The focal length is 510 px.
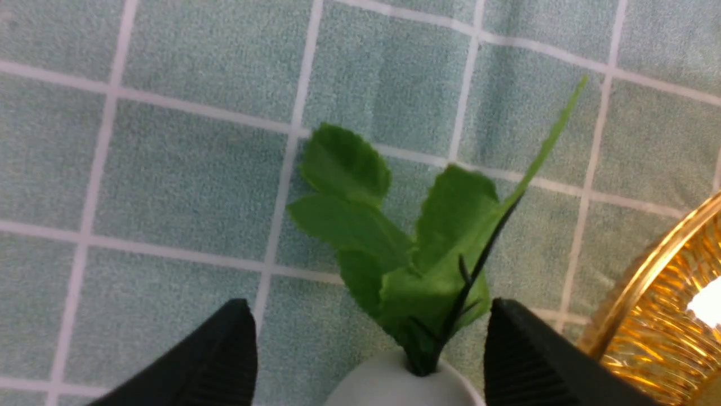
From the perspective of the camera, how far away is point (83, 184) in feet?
0.45

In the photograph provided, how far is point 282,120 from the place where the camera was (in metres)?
0.15

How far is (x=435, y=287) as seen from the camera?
11.5 centimetres

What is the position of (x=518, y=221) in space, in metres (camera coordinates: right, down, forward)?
(0.050, 0.004, 0.163)

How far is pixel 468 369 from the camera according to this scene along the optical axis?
0.16m

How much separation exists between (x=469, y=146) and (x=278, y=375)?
9.0cm

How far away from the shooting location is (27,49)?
134mm

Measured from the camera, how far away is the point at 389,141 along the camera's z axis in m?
0.15

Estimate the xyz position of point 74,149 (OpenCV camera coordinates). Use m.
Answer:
(-0.077, -0.016, 0.137)

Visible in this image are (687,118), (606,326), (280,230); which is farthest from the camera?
(687,118)

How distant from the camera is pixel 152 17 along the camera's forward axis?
0.461ft

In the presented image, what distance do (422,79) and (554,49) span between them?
0.150 ft

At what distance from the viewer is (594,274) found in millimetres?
169

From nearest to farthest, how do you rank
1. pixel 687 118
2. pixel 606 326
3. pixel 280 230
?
pixel 606 326 → pixel 280 230 → pixel 687 118

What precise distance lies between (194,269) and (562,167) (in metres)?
0.12

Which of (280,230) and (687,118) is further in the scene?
(687,118)

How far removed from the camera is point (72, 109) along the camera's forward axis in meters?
0.14

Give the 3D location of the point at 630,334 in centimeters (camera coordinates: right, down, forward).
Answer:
(8.6, 4.0, 16.4)

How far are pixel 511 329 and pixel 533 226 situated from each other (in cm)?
7.0

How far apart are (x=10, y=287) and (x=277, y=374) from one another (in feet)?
0.24

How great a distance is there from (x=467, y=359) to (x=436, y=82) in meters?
0.09

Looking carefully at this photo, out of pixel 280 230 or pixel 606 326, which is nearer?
pixel 606 326

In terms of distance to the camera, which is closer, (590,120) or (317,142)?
(317,142)
